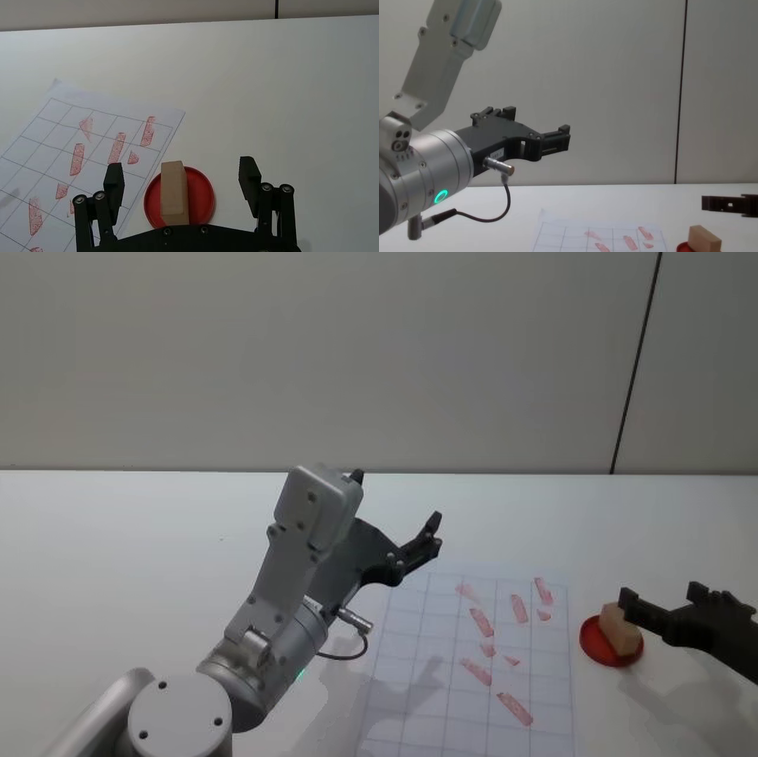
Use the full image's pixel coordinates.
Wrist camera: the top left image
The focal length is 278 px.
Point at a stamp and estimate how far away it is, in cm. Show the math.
Position in the image: (173, 194)
Edge pixels: (160, 193), (187, 192)
Size in the image = sqrt((187 - 160)^2 + (193 - 192)^2) = 27 px
Real size ≈ 2.2 cm
Depth = focal length * real size / size in the image = 278 * 2.2 / 27 = 22.7 cm
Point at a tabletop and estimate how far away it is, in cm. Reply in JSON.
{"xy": [286, 90], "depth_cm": 30.2}
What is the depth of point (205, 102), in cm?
32.1
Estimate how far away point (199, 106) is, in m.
0.319
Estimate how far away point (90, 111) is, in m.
0.354
